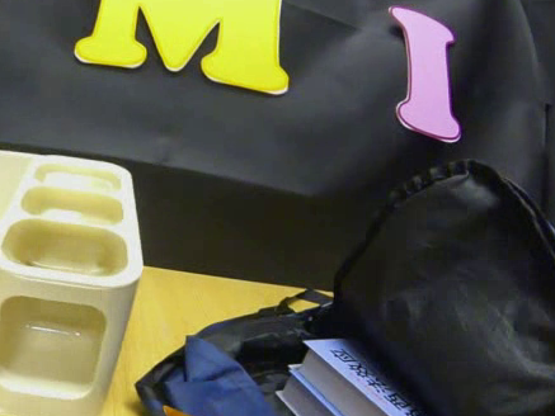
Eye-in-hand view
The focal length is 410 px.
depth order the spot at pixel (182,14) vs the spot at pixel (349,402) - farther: The spot at pixel (182,14).
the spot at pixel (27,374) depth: 20.1 centimeters.
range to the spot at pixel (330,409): 29.1 centimeters.
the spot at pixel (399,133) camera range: 70.5 centimeters.
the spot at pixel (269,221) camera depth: 66.5 centimeters.
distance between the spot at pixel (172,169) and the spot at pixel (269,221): 18.7 centimeters.
